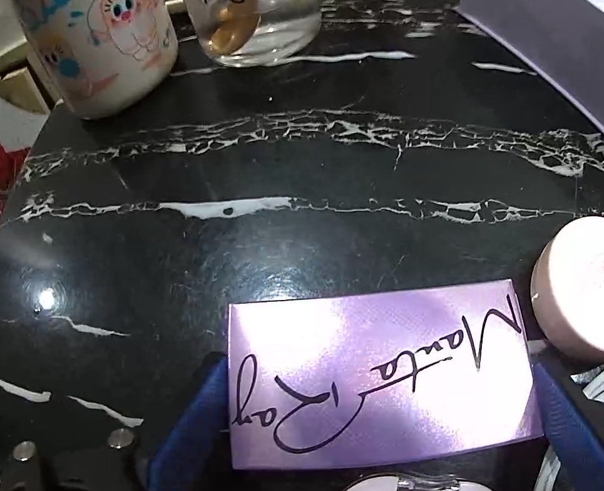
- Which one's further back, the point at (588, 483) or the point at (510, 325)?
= point at (510, 325)
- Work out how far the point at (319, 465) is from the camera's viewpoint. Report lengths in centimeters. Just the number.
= 9.1
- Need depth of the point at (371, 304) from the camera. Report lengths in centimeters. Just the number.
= 10.9
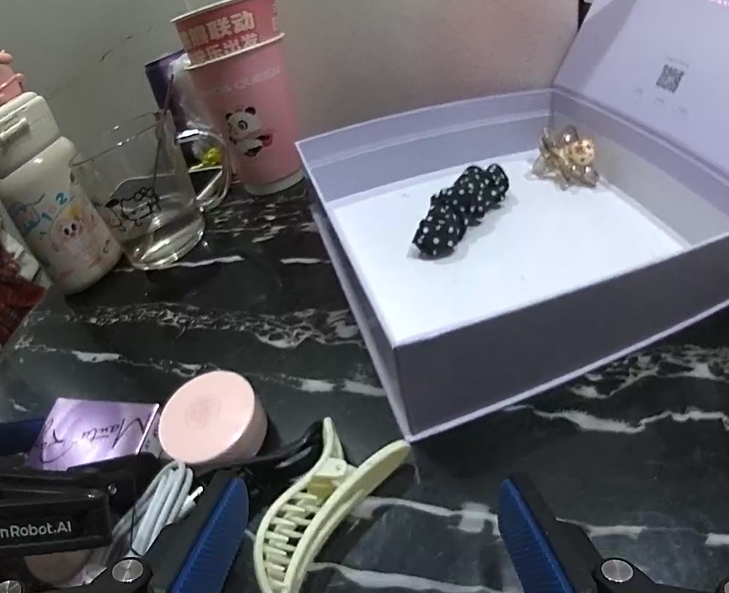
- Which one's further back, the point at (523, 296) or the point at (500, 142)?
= point at (500, 142)
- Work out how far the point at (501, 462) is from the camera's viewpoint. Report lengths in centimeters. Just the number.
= 16.5
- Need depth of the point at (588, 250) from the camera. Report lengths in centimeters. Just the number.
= 24.8
